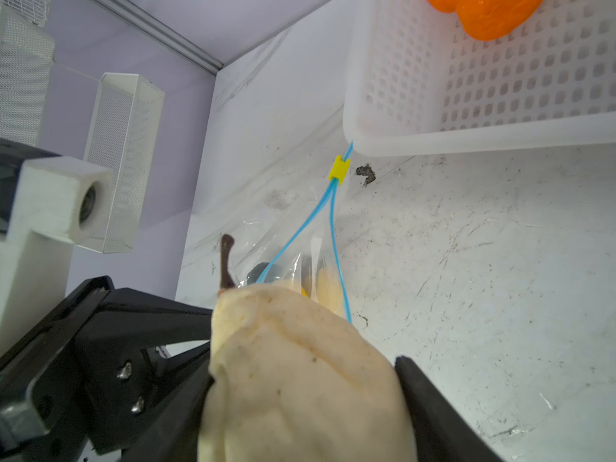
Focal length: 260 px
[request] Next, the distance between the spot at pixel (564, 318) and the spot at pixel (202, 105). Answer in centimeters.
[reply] 81.2 centimeters
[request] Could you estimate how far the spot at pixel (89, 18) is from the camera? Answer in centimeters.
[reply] 53.5 centimeters
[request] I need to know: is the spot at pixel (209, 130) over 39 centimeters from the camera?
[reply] yes
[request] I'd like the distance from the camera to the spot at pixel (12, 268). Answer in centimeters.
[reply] 10.1 centimeters
